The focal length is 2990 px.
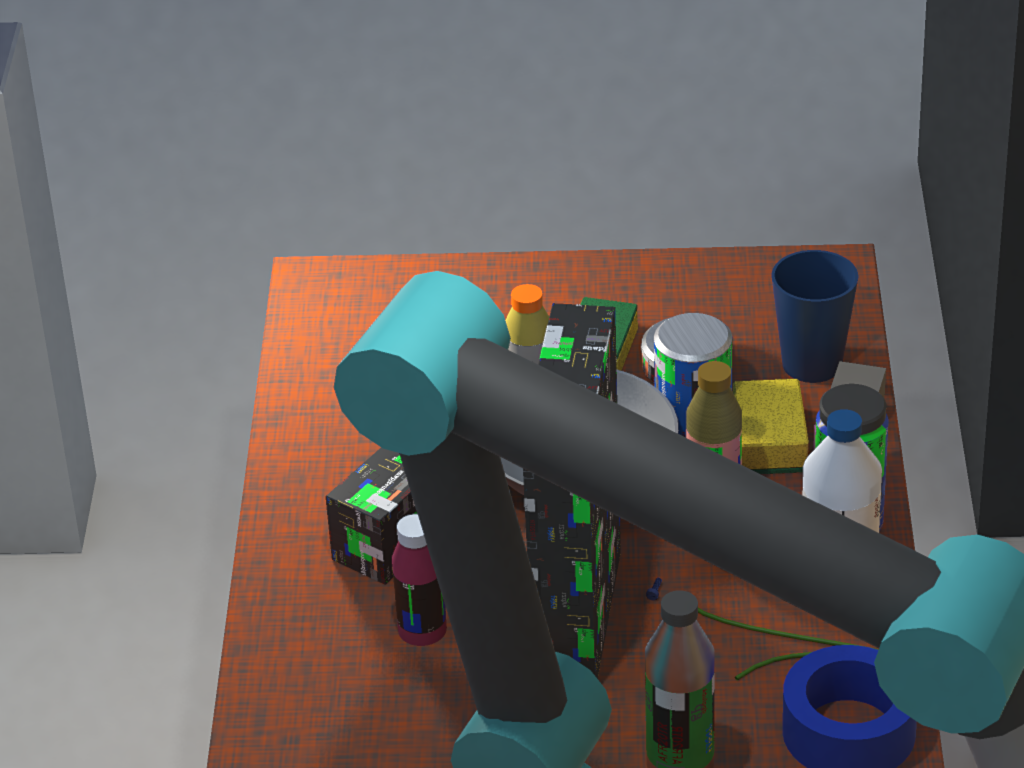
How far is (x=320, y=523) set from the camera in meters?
2.803

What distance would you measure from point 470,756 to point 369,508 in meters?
0.374

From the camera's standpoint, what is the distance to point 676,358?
2.805 m

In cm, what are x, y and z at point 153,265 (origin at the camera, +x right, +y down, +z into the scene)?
(-52.3, -17.3, 436.2)

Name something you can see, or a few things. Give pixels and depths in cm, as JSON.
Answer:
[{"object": "bottle", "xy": [679, 688], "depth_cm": 244.9}]

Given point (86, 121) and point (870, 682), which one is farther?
point (86, 121)

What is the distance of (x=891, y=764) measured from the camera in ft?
8.273

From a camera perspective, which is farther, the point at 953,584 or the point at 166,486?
the point at 166,486

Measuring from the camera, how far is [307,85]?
472.3cm

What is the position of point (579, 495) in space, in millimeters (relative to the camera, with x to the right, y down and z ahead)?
(49, 81, 2168)

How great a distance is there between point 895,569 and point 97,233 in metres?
2.537

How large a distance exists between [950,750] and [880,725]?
3.504 feet

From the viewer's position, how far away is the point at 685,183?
4472mm

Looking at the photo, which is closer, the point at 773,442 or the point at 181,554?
the point at 773,442

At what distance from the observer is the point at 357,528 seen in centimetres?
271.0

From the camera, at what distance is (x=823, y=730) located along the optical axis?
249.9 cm

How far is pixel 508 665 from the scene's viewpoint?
2.332 metres

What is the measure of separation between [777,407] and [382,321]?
74.5cm
